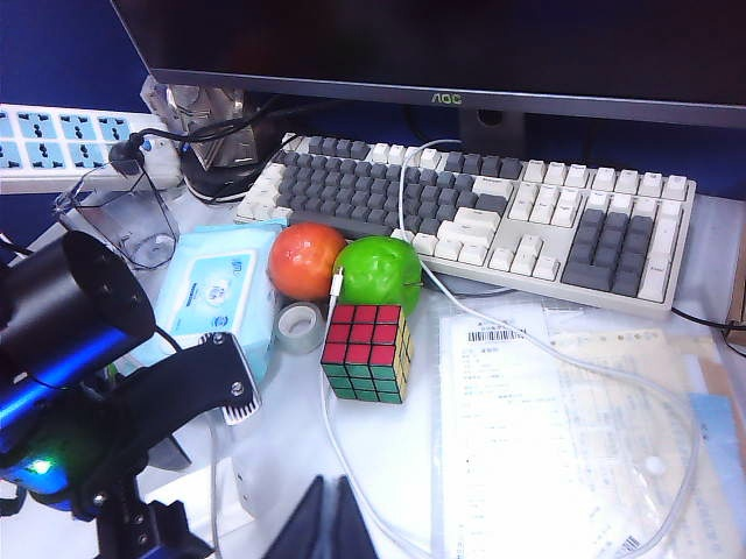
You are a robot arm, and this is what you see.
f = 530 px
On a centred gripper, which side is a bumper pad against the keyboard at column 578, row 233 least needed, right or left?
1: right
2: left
2: left
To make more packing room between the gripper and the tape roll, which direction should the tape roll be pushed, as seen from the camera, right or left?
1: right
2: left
2: left
